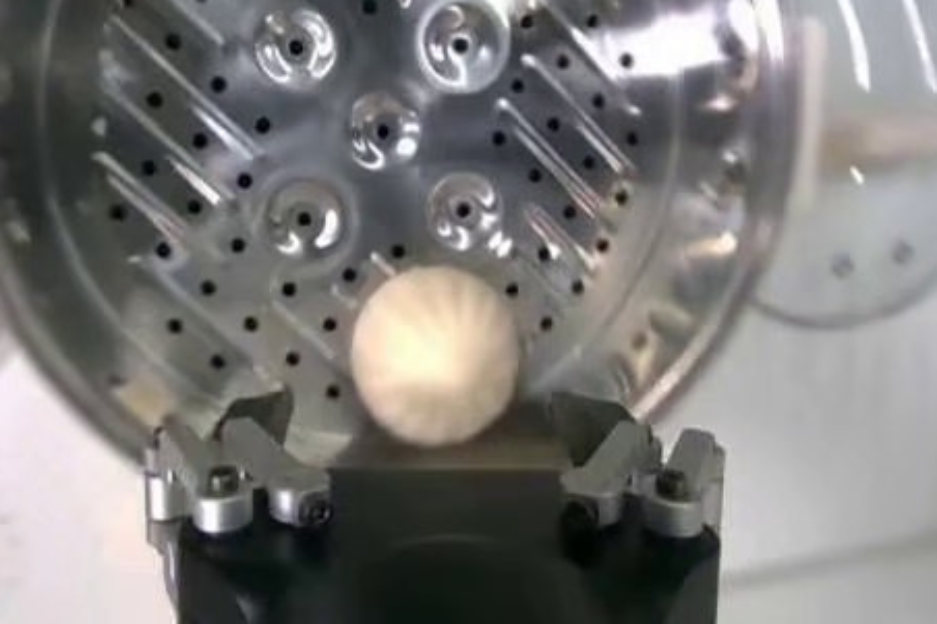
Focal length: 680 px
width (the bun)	7.2 cm
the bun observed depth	27.4 cm
